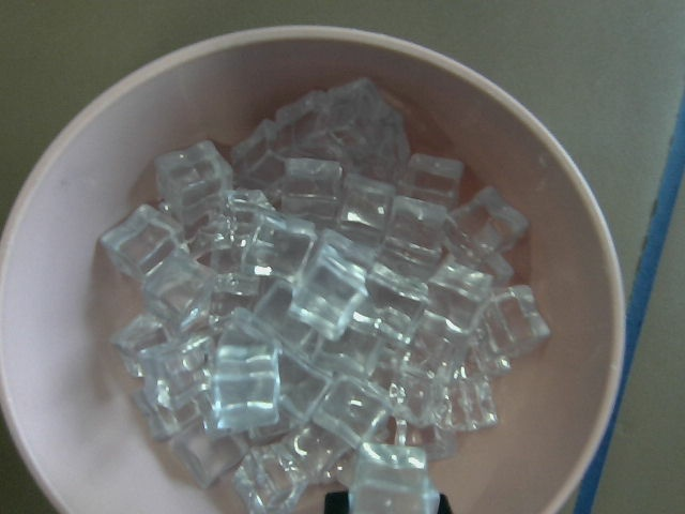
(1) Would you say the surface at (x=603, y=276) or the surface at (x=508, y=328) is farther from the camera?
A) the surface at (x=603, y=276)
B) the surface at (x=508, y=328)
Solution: B) the surface at (x=508, y=328)
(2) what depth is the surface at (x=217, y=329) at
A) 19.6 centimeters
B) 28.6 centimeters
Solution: A) 19.6 centimeters
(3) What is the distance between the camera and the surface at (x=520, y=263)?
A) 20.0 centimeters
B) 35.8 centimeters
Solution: A) 20.0 centimeters
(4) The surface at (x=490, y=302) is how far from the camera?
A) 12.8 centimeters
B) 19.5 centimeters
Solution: B) 19.5 centimeters
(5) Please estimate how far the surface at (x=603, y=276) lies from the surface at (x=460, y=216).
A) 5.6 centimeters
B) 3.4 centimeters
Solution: A) 5.6 centimeters
